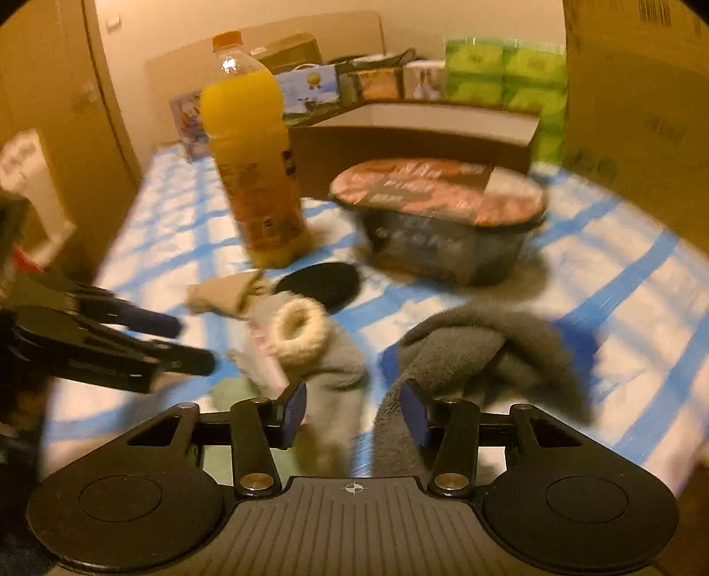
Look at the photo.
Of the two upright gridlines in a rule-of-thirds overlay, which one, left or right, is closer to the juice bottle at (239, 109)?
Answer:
left
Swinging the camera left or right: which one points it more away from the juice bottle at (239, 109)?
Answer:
right
